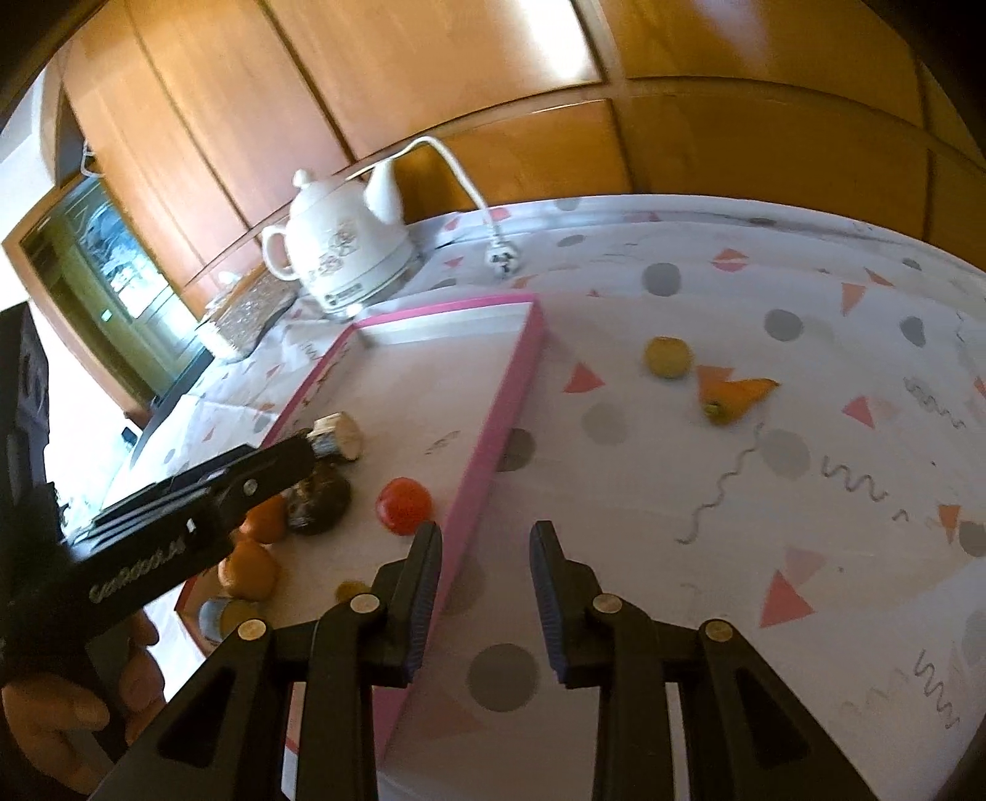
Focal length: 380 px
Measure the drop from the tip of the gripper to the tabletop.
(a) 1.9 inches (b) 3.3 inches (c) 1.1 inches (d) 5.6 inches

(a)

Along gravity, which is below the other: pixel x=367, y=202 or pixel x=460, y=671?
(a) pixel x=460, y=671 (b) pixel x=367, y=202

(a)

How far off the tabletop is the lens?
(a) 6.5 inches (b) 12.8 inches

(a)

